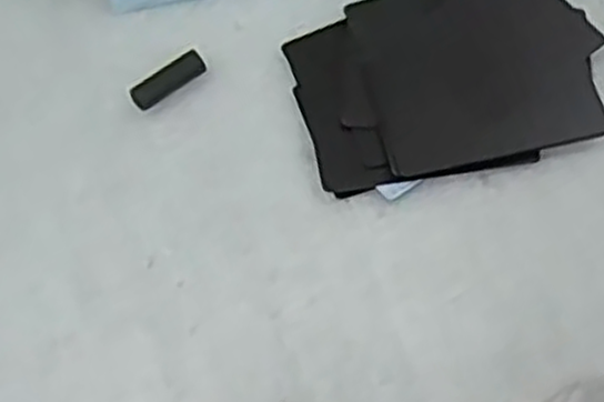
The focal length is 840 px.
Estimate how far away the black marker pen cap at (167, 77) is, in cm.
32.9
